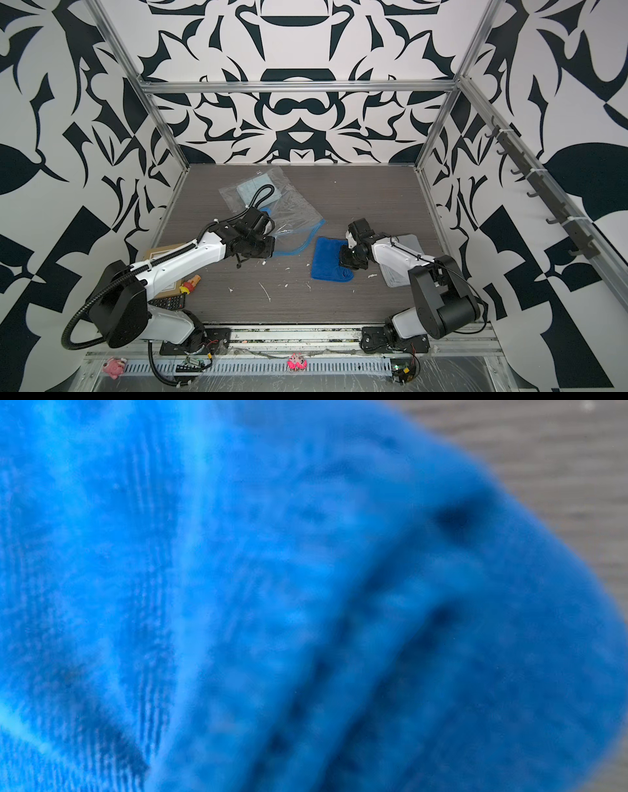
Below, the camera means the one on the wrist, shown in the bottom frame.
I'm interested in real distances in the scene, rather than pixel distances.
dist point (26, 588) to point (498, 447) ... 7.8 cm.
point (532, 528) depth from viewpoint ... 7.2 cm.
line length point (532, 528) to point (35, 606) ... 8.1 cm.
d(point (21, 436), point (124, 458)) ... 1.7 cm.
